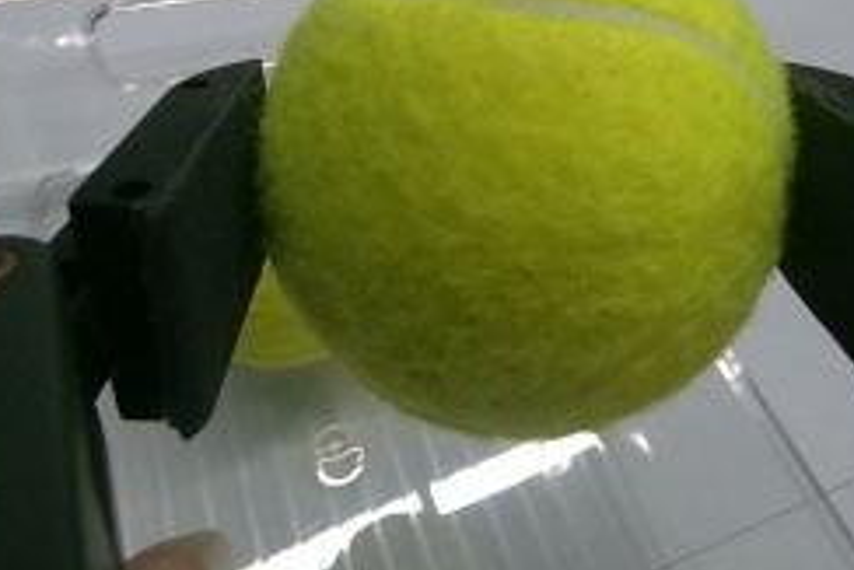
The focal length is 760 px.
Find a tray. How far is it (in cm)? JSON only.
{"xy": [43, 61], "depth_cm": 23.3}
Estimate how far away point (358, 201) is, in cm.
8.7
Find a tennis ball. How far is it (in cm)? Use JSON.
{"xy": [526, 166], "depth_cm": 8.1}
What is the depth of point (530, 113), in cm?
8.1
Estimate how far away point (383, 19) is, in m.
0.086
